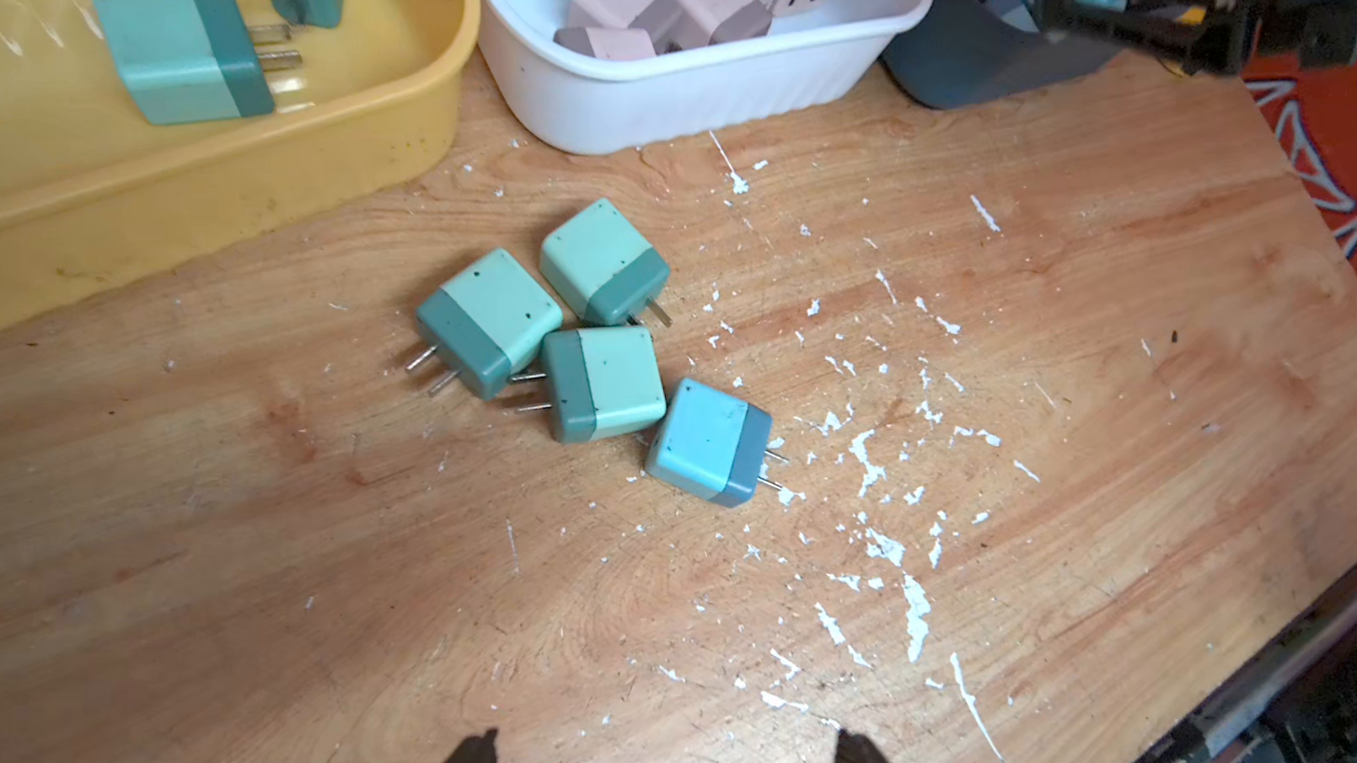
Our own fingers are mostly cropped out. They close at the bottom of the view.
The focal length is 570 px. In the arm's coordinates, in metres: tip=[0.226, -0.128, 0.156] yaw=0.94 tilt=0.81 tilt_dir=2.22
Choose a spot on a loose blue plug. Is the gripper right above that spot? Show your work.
Loose blue plug: pixel (707, 450)
Spot straight below the gripper: (555, 682)
Gap right in the image: about 0.057 m
Gap up in the image: about 0.087 m
Image right, in the arm's axes = (cos(yaw), sin(yaw)) = (cos(0.94), sin(0.94)) = (0.590, 0.808)
Image up, in the arm's axes = (-sin(yaw), cos(yaw)) = (-0.808, 0.590)
Move = gap right * image right + gap up * image up = 0.057 * (0.590, 0.808) + 0.087 * (-0.808, 0.590) = (-0.037, 0.097) m
Goal = tip + move = (0.226, -0.128) + (-0.037, 0.097) = (0.189, -0.031) m
Length of the move = sqrt((-0.037)^2 + 0.097^2) = 0.104 m
Lined up (within 0.02 m)? 0.104 >= 0.02, so no
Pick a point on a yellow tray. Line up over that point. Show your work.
Yellow tray: pixel (191, 204)
Spot straight below the gripper: (555, 682)
Gap right in the image: about -0.136 m
Gap up in the image: about 0.149 m
Image right, in the arm's axes = (cos(yaw), sin(yaw)) = (cos(0.94), sin(0.94)) = (0.590, 0.808)
Image up, in the arm's axes = (-sin(yaw), cos(yaw)) = (-0.808, 0.590)
Move = gap right * image right + gap up * image up = -0.136 * (0.590, 0.808) + 0.149 * (-0.808, 0.590) = (-0.201, -0.022) m
Goal = tip + move = (0.226, -0.128) + (-0.201, -0.022) = (0.025, -0.150) m
Length of the move = sqrt((-0.201)^2 + (-0.022)^2) = 0.202 m
Already lined up (within 0.02 m)? 0.202 >= 0.02, so no
